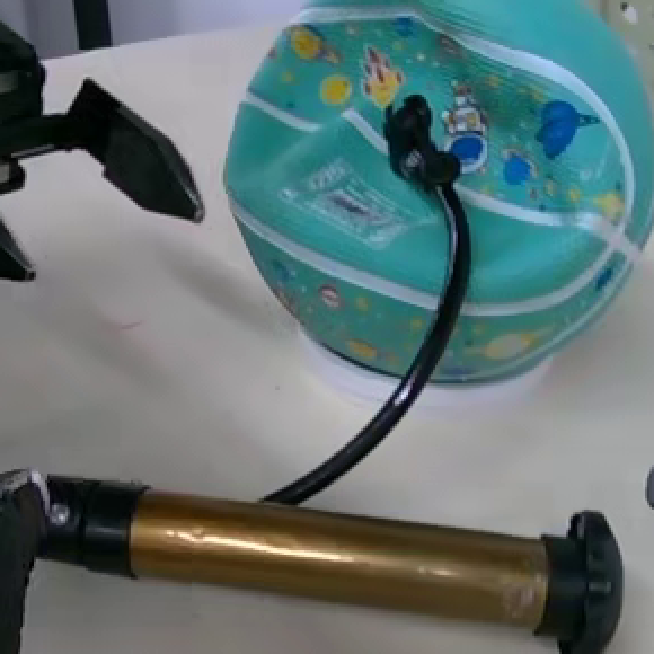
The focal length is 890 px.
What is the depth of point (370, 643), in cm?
27.6
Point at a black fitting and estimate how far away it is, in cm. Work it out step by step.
Pixel: (587, 571)
Opposite edges: (550, 587), (622, 592)
Size in pixels = √((622 - 550)² + (592 - 587)²) = 72 px
Actual size ≈ 2.0 cm
Distance = focal length · actual size / size in pixels = 890 · 2.0 / 72 = 24.7 cm
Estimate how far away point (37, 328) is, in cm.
42.7
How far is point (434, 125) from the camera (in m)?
0.333
